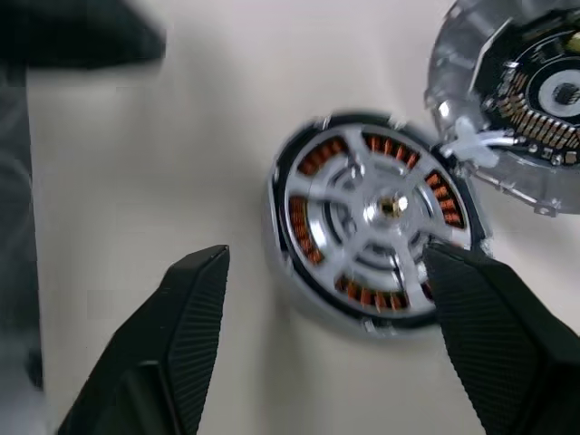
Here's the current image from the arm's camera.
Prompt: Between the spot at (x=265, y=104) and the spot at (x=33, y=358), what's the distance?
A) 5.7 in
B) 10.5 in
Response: A) 5.7 in

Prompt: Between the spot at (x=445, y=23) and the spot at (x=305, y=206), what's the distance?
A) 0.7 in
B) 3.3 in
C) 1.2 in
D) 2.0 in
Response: B) 3.3 in

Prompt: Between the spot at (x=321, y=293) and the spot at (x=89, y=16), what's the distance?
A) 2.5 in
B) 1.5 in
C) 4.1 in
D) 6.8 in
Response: C) 4.1 in

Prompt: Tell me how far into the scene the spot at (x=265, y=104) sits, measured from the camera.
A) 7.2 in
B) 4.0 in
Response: A) 7.2 in

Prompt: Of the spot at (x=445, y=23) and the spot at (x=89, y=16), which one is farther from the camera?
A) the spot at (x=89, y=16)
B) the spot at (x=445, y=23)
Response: B) the spot at (x=445, y=23)

